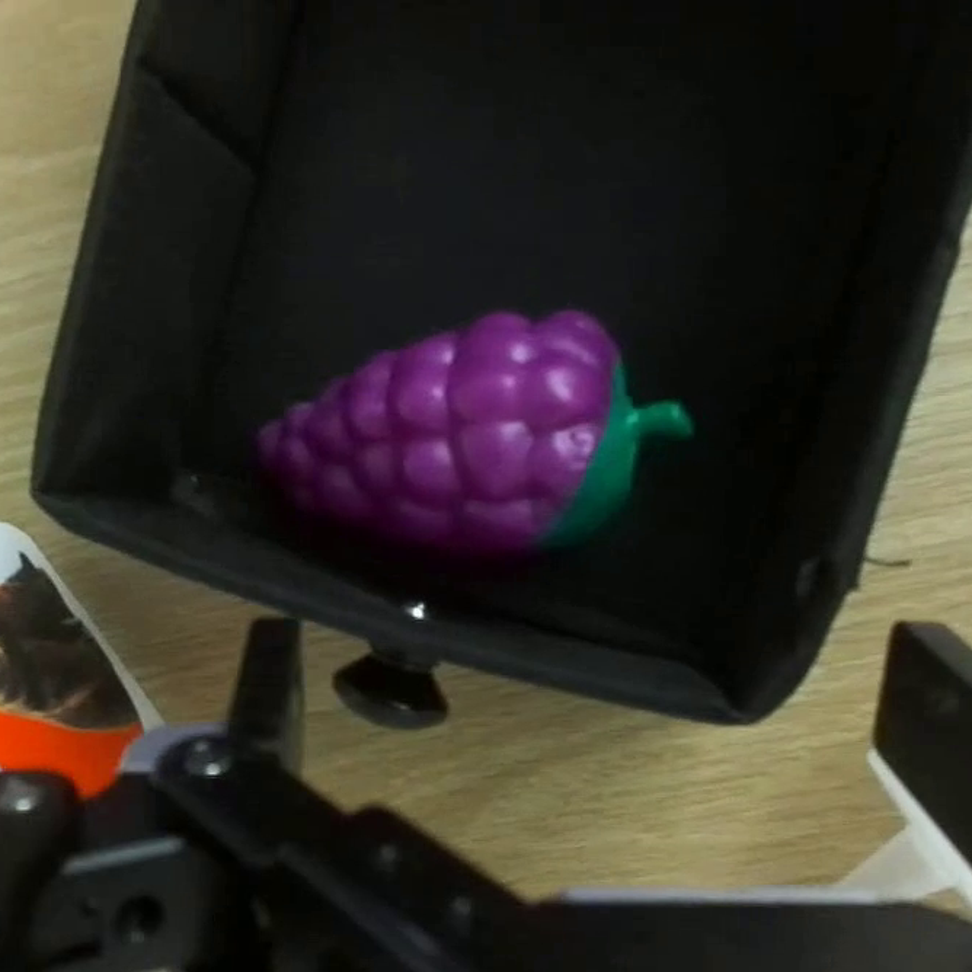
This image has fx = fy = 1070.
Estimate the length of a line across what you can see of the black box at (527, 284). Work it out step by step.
True size ≈ 14.1 cm
Edge pixels: (95, 184), (920, 376)
Size in pixels = √((920 - 95)² + (376 - 184)²) = 847 px
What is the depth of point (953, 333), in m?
0.215
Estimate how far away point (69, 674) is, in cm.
22.8
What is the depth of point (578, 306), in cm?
22.8
